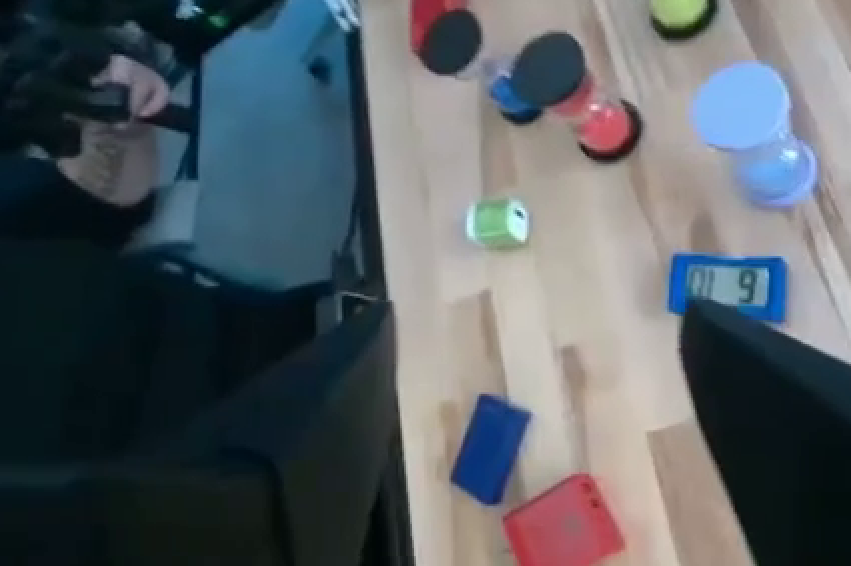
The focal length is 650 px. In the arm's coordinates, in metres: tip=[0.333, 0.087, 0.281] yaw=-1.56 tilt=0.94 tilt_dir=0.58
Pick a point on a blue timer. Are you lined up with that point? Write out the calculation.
Blue timer: at (741, 283)
Going straight down, the gripper lands at: (849, 422)
Error right in the image ≈ -0.038 m
Error up in the image ≈ 0.076 m
Image right, in the arm's axes = (cos(yaw), sin(yaw)) = (cos(-1.56), sin(-1.56)) = (0.011, -1.000)
Image up, in the arm's axes = (-sin(yaw), cos(yaw)) = (1.000, 0.011)
Move = error right × image right + error up × image up = -0.038 × (0.011, -1.000) + 0.076 × (1.000, 0.011) = (0.076, 0.039) m
Goal = tip + move = (0.333, 0.087) + (0.076, 0.039) = (0.409, 0.126) m
Distance to move = √(0.076² + 0.039²) = 0.085 m
Lined up (within 0.02 m)? 0.085 ≥ 0.02, so no
